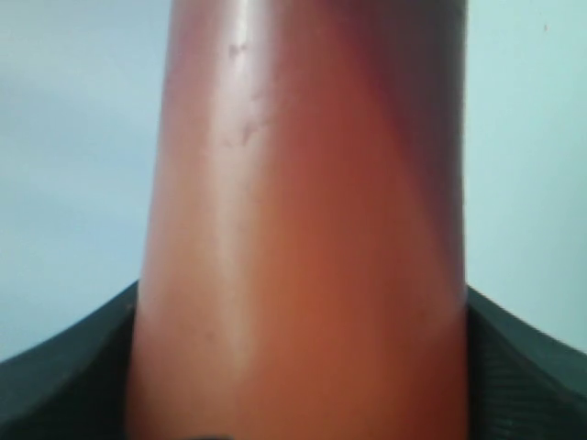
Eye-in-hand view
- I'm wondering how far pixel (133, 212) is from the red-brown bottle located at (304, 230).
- Around 0.468m.
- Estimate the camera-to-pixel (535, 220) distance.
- Around 0.348m.
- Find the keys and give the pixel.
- I'd need a view that shows the keys, and this one doesn't.
